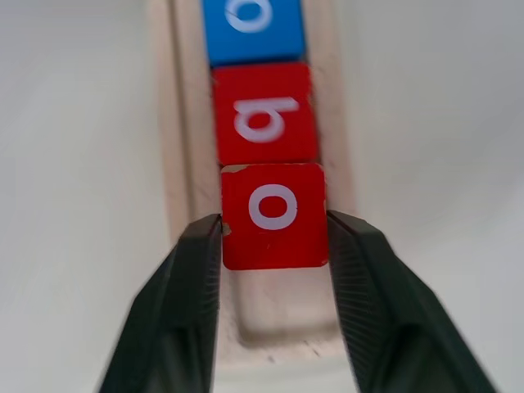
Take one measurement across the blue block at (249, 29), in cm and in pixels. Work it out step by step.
Actual span ≈ 3.2 cm
Edges: (206, 33), (302, 25)
Apparent span = √((302 − 206)² + (33 − 25)²) = 96 px
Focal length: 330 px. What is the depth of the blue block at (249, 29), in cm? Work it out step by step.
Distance = focal length × actual span ÷ apparent span = 330 × 3.2 ÷ 96 = 11.0 cm
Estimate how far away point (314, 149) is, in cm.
10.3
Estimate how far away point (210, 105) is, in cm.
11.5
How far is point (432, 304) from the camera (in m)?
0.063
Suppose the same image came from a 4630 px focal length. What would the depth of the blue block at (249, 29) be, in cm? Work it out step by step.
Distance = focal length × actual span ÷ apparent span = 4630 × 3.2 ÷ 96 = 154.3 cm
